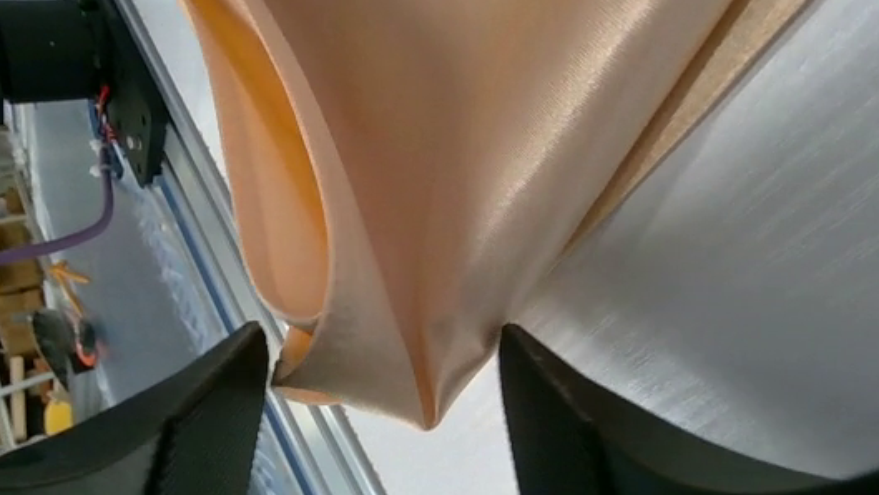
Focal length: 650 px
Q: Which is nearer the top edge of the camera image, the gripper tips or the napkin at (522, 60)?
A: The napkin at (522, 60).
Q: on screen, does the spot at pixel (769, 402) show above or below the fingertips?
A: Below.
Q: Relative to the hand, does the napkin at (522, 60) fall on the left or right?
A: Right!
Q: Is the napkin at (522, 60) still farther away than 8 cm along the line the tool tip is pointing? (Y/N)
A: N.
